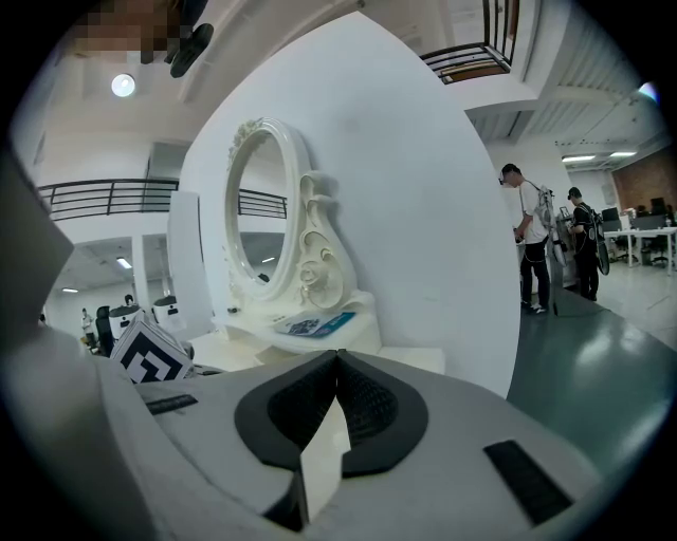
Give me the depth of the spot at pixel <256, 234>. No need to be exact.
From where the picture was taken, the spot at pixel <256, 234> is about 58 cm away.
From the camera's point of view, which is nearer: the spot at pixel <421, 287> or the spot at pixel <370, 412>?
Of the spot at pixel <421, 287> and the spot at pixel <370, 412>, the camera is closer to the spot at pixel <370, 412>.
Which is the more faraway one, the spot at pixel <426, 254> or the spot at pixel <370, 216>?
Of the spot at pixel <426, 254> and the spot at pixel <370, 216>, the one farther from the camera is the spot at pixel <370, 216>.
Please report how much more distance separates the camera from the spot at pixel <251, 210> than from the spot at pixel <469, 305>. No need to be exact.
The depth gap between the spot at pixel <469, 305> and the farther spot at pixel <251, 210> is 35 cm.
how far is the spot at pixel <251, 210> from the spot at pixel <256, 234> in real life
No need to be exact.
The vector from the spot at pixel <256, 234> to the spot at pixel <251, 210> has a length of 11 cm.
